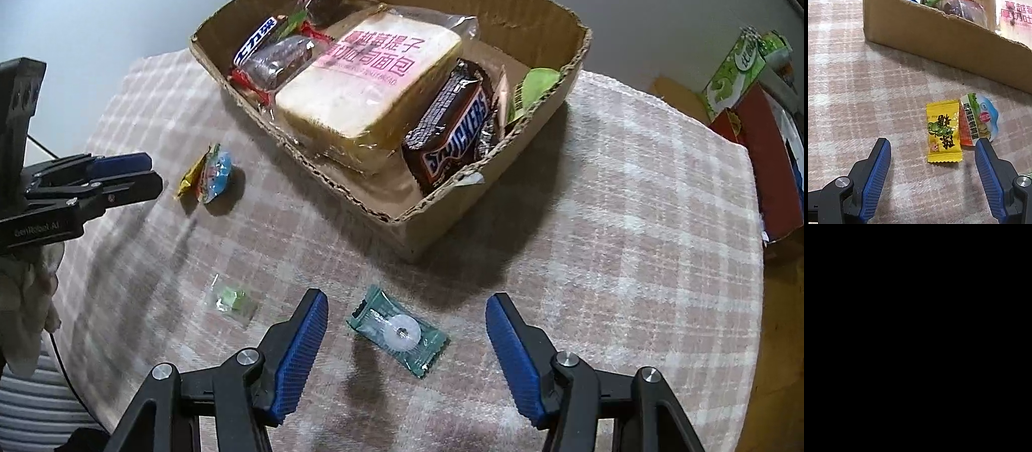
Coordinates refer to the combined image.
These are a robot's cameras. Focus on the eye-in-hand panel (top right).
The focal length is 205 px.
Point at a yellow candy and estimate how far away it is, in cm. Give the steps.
Position in the image: (943, 131)
Opposite edges: (943, 100), (944, 163)
Apparent size = √((944 − 943)² + (163 − 100)²) = 63 px
True size ≈ 4.9 cm
Depth = focal length × true size / apparent size = 205 × 4.9 / 63 = 15.9 cm
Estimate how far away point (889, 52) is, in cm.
17.9
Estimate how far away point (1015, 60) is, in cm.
15.6
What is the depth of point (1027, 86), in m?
0.191
